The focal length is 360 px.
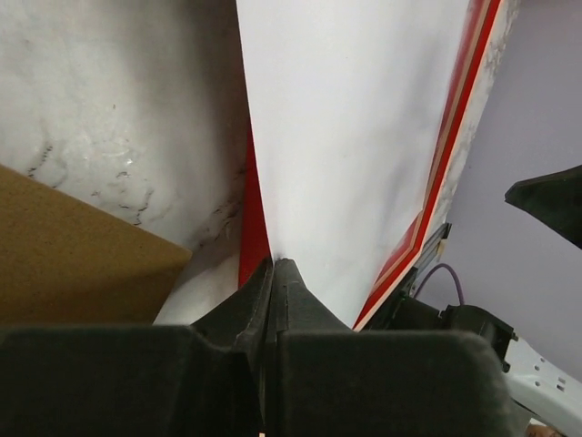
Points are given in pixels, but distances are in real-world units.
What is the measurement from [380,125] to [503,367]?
356 millimetres

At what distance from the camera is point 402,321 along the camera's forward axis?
49.1cm

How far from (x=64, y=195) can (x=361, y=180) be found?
0.180 metres

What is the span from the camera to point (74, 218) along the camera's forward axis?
0.089 meters

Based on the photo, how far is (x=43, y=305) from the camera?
0.295 ft

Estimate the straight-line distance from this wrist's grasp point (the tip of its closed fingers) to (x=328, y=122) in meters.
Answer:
0.074

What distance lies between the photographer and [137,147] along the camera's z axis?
10.2 centimetres

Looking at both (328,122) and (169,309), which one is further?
(328,122)

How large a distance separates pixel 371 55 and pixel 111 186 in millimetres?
148

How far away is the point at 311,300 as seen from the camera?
0.096 m

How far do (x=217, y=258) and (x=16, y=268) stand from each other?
0.077 m

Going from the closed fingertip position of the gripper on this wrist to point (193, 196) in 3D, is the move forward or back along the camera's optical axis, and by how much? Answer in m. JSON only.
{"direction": "back", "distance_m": 0.022}

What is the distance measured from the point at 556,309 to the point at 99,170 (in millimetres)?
813

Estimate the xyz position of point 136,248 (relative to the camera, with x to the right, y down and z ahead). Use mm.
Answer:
(-48, 8, 108)

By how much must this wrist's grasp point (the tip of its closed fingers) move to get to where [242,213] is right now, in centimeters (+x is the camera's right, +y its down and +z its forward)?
(-1.6, -2.3, 0.5)

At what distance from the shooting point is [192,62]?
107mm

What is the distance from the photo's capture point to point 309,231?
191mm

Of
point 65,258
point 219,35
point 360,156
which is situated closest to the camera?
point 65,258

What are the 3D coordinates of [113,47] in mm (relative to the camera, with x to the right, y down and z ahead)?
(-45, -43, 87)

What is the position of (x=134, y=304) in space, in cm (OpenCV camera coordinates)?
(-5.2, 2.6, 11.5)

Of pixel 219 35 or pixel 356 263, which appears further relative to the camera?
pixel 356 263

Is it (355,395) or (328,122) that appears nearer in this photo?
(355,395)

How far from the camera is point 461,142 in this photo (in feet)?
1.803

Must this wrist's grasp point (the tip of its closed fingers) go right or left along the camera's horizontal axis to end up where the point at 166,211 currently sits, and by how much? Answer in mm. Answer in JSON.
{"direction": "left", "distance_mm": 36}

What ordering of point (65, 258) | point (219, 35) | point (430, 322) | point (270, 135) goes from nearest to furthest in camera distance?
point (65, 258) → point (219, 35) → point (270, 135) → point (430, 322)

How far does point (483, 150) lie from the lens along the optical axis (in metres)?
0.658
